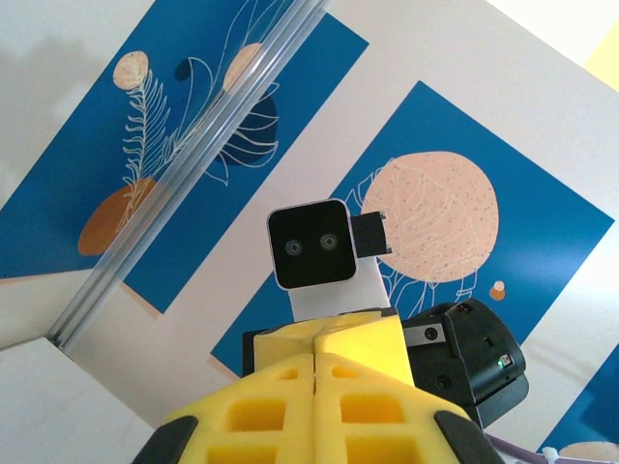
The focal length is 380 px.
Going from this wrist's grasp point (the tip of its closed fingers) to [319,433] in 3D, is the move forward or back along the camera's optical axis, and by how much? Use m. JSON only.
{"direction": "back", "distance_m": 0.034}

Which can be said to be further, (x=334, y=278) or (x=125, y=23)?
(x=125, y=23)

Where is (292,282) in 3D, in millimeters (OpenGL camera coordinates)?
(-9, -25, -188)

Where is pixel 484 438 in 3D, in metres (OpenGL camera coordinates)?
(0.026, -0.031, -0.057)

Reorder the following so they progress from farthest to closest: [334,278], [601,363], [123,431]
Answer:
[601,363] → [123,431] → [334,278]

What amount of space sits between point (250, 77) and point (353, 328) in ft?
2.133

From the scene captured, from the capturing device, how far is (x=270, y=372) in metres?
0.080

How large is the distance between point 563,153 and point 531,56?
0.181 m

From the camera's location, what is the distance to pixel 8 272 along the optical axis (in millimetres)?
479

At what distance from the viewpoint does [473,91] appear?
673 millimetres

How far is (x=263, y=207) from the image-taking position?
0.687 meters

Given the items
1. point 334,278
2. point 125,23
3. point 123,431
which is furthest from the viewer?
point 123,431

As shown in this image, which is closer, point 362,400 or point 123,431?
point 362,400

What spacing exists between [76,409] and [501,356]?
58.4 centimetres

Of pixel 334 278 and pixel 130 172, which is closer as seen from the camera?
pixel 334 278

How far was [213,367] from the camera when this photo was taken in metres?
0.680

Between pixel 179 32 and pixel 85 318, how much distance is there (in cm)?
52.2

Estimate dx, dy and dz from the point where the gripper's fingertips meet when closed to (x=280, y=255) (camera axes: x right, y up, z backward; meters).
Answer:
(-0.017, 0.023, -0.096)

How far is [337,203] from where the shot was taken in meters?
0.190

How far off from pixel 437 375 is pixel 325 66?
2.102ft

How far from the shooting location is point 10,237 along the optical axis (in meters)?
0.445

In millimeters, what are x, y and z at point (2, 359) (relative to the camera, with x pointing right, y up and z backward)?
(-439, -182, -538)

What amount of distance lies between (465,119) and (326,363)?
0.687 meters

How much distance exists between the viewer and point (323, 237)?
188 mm

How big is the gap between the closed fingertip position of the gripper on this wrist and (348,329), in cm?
1.8

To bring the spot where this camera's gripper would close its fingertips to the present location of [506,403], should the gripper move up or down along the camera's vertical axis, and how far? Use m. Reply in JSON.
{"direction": "down", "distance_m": 0.075}

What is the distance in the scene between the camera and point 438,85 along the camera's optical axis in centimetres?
67.7
